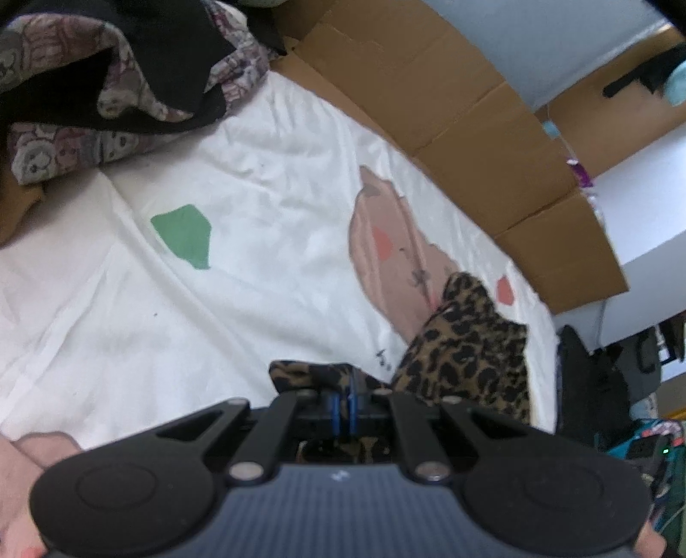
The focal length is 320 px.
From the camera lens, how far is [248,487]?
0.184 feet

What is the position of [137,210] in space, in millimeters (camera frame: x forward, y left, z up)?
(166, 131, 62)

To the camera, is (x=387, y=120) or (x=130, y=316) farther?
(x=387, y=120)

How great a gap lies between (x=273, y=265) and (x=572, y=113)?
2.532 feet

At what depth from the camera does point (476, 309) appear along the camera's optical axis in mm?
257

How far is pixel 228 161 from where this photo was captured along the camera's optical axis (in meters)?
0.222

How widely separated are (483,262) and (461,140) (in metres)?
0.202

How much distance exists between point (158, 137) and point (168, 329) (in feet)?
0.433

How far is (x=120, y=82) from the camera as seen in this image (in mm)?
101

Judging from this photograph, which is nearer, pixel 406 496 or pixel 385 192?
pixel 406 496

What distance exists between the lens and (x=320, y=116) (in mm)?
315

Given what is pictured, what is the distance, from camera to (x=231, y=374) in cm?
16.9

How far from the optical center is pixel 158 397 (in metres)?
0.142

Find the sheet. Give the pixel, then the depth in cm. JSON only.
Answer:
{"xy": [215, 301], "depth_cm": 18.1}

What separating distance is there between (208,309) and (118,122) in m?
0.132

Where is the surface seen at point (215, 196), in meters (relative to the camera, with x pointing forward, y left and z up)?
(0.207, 0.092, 0.081)

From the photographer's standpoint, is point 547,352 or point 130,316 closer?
point 130,316

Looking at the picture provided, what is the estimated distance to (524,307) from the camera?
446 millimetres
